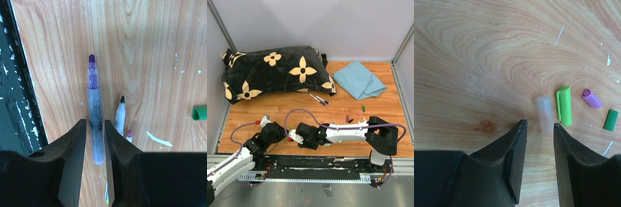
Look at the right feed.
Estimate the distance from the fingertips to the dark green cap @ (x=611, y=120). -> Roughly 13.7 cm
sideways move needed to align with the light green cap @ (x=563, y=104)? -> Right 2.4 cm
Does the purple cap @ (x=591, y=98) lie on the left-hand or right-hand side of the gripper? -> Right
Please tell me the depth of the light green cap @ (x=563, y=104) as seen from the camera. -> Roughly 17.2 cm
